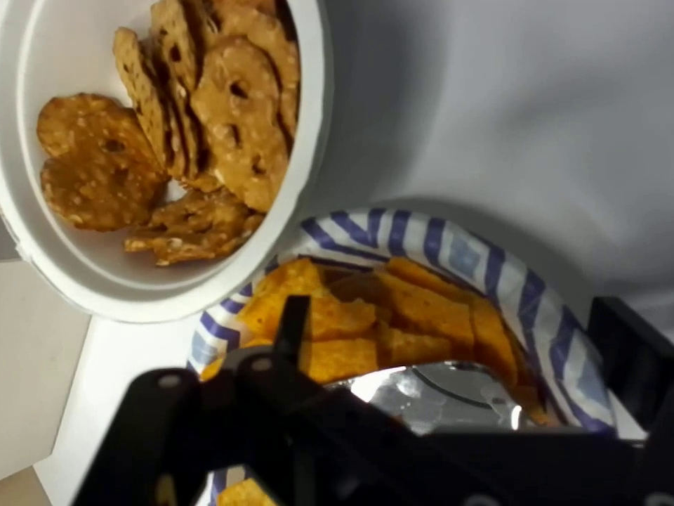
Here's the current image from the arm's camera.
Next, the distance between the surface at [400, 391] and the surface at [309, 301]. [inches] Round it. Best guess: 2 in.
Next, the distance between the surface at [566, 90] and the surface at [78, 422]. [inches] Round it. Best guess: 12 in.
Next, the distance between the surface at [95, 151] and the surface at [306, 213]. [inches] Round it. Best guess: 4 in.
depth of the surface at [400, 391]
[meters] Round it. Approximately 0.17 m.
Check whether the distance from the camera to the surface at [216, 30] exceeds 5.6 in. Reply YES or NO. YES
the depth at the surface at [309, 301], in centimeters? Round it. The camera is 15 cm from the surface at [309, 301].
